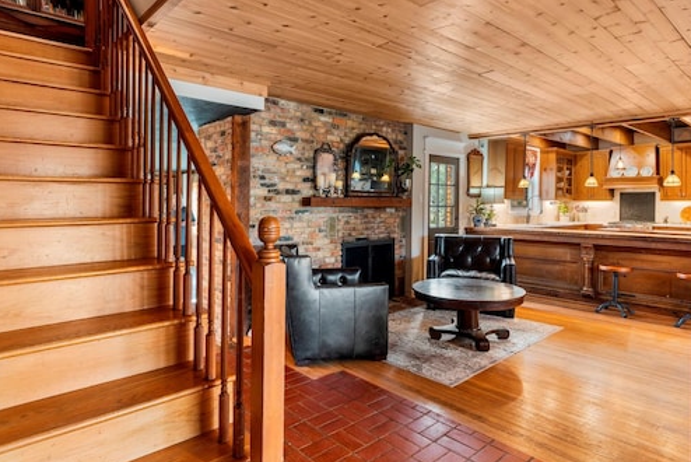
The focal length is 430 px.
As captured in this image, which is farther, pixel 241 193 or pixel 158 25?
pixel 241 193

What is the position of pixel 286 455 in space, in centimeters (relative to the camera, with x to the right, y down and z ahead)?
(-33, 123, 243)

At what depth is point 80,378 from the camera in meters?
1.66

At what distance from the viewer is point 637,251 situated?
5.80m

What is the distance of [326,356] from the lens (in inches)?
147

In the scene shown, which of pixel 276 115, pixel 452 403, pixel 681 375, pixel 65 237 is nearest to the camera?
pixel 65 237

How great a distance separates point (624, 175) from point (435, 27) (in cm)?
796

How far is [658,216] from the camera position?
8962 millimetres

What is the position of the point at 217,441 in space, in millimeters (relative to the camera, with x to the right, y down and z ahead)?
(-507, 824, 1712)

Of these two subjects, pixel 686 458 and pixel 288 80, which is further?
pixel 288 80

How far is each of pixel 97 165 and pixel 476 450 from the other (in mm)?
2716

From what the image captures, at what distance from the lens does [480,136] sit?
23.7 ft

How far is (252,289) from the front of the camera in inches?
59.6

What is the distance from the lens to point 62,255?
197 cm

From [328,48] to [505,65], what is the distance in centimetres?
150

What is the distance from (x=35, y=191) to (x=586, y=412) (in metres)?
3.58

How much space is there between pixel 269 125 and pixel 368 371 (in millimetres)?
2728

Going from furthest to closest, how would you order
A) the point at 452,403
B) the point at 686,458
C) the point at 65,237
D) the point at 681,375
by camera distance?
the point at 681,375 → the point at 452,403 → the point at 686,458 → the point at 65,237

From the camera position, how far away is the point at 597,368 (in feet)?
12.5

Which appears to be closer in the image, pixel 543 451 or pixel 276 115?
pixel 543 451

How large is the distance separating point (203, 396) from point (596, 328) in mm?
4704

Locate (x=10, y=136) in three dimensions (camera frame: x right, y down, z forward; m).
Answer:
(-1.84, -0.52, 2.23)

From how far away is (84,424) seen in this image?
1441mm
